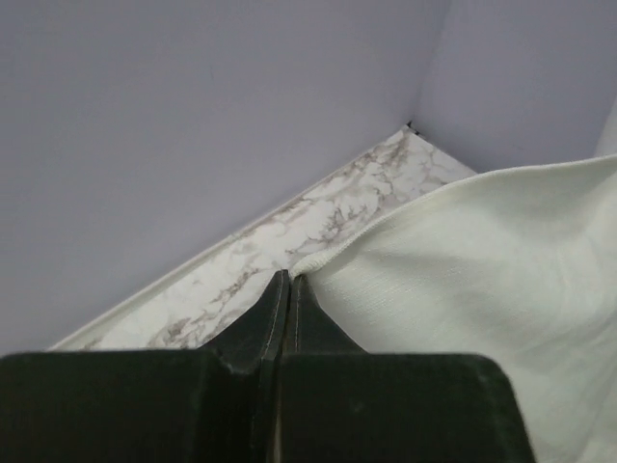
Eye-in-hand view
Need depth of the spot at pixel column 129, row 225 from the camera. Approximately 534 mm.
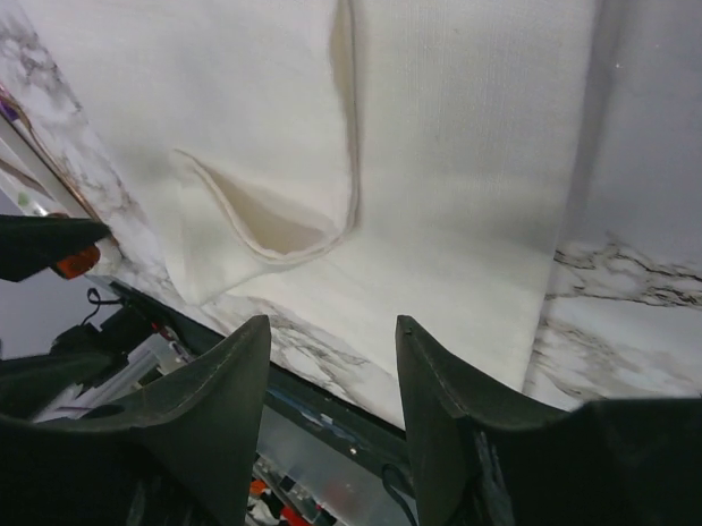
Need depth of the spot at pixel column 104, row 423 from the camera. Approximately 64 mm.
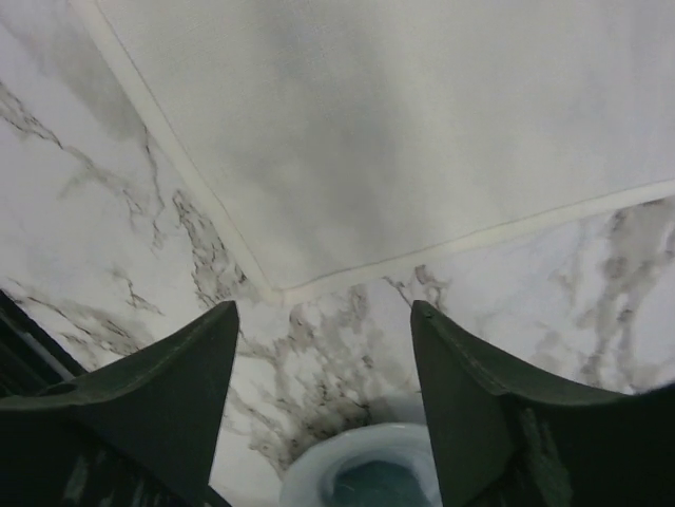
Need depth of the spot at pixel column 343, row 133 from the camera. Approximately 184 mm.
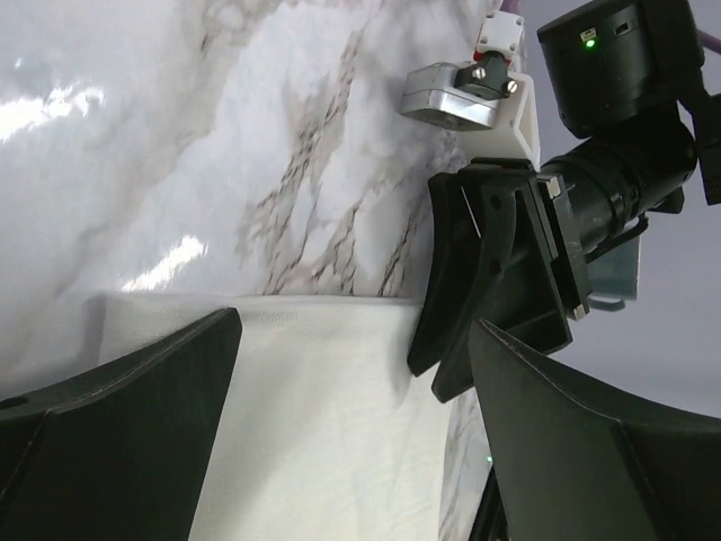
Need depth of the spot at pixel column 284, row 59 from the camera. Approximately 173 mm.
